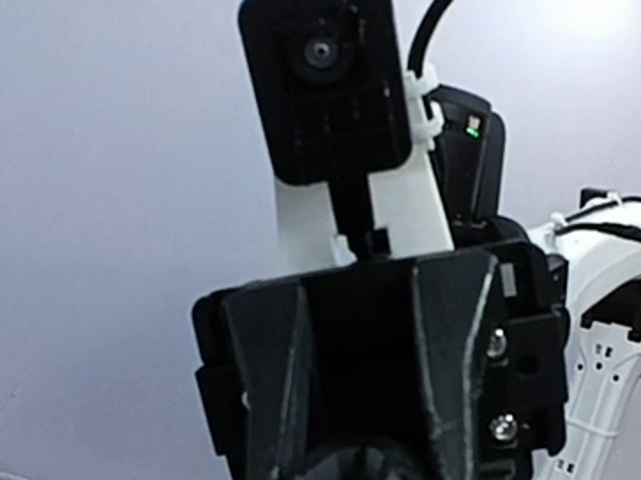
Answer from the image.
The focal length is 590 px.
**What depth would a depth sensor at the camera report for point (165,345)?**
I'd say 70.2 centimeters.

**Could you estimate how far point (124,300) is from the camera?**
Estimated at 70.6 centimeters.

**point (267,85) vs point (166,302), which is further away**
Point (166,302), I'd say.

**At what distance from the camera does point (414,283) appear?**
That's 13.1 centimeters.

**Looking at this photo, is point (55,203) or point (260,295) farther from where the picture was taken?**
Point (55,203), it's more distant.

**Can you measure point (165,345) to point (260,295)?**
I'd say 59.9 centimeters.

